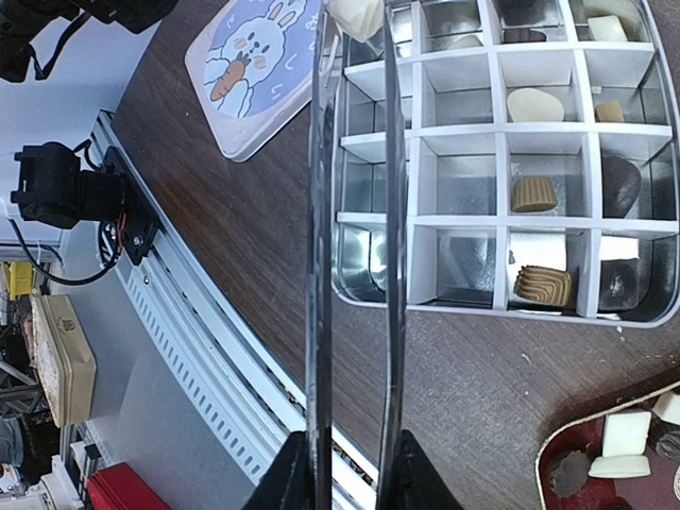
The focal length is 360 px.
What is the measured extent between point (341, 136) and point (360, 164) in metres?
0.022

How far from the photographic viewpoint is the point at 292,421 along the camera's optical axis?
0.899ft

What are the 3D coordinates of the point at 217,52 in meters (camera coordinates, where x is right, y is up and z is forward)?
(-0.133, 0.207, 0.320)

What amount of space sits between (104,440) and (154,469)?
0.178 metres

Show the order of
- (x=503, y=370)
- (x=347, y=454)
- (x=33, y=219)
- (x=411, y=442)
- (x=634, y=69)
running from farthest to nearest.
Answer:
(x=33, y=219) → (x=347, y=454) → (x=503, y=370) → (x=634, y=69) → (x=411, y=442)

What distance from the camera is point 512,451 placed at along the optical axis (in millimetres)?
192

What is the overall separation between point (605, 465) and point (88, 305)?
647 millimetres

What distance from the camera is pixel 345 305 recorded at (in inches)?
9.95

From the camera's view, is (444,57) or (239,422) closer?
(444,57)

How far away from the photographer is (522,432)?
190 mm

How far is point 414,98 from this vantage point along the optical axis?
0.177 m

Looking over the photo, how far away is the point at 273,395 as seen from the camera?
0.928ft

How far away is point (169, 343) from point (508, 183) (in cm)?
35.6

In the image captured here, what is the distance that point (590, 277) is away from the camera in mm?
136

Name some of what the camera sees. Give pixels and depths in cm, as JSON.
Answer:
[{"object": "chocolate", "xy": [356, 15], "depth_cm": 9.5}]

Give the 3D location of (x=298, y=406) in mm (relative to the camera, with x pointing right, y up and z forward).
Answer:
(-39, -126, 276)

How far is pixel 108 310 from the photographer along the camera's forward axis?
1.406ft

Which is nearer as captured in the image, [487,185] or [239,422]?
[487,185]
